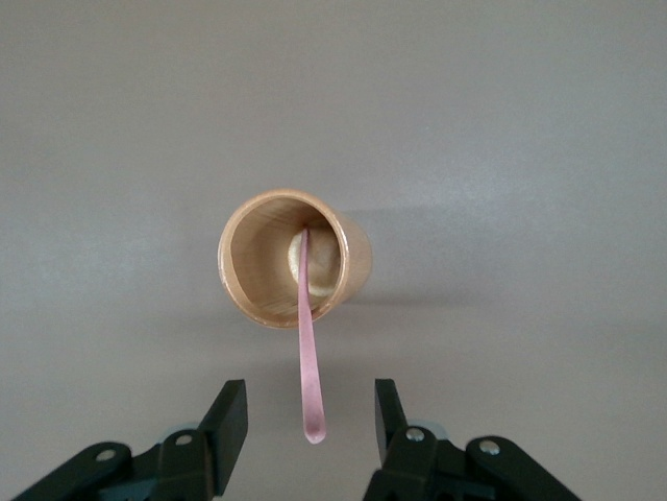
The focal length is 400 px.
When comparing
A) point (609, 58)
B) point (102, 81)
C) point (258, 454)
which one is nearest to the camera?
point (609, 58)

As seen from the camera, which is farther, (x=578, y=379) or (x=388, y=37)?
(x=388, y=37)

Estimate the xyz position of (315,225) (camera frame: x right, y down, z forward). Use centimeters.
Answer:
(-1.9, -2.3, 35.9)

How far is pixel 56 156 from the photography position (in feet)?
1.342

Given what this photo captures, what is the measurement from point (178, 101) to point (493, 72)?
0.940ft

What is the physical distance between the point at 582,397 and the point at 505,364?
0.063 meters

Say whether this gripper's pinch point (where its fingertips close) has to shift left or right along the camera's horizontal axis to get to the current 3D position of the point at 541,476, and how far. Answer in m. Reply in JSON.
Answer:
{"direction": "right", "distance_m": 0.059}

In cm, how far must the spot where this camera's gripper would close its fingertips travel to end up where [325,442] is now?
22.4

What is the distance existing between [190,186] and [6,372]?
11.14 inches

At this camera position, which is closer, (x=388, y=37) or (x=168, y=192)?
(x=388, y=37)

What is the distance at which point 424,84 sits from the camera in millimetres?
343

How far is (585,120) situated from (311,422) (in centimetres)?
31.4

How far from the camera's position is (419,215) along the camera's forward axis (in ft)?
1.130

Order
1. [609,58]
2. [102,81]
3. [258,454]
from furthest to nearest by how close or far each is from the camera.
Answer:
[102,81] → [258,454] → [609,58]

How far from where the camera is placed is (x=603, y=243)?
1.045 feet

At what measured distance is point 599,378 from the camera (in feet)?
1.048

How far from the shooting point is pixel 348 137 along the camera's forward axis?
355 millimetres

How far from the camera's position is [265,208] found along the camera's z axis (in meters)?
0.260

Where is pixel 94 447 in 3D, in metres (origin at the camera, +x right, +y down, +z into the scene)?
(-0.065, 0.052, 0.107)

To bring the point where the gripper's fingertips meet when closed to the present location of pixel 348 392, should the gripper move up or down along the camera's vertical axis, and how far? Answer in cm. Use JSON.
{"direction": "down", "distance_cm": 6.4}

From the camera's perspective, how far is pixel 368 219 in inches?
13.87

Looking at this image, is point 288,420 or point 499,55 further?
point 288,420

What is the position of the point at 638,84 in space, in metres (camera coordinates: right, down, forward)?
(0.237, -0.132, 0.314)

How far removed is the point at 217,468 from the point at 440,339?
25.3cm

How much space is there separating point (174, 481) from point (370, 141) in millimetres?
308

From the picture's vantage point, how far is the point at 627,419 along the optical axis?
1.036 ft

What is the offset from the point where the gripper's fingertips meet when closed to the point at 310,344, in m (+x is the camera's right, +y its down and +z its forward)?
(-0.003, -0.011, 0.050)
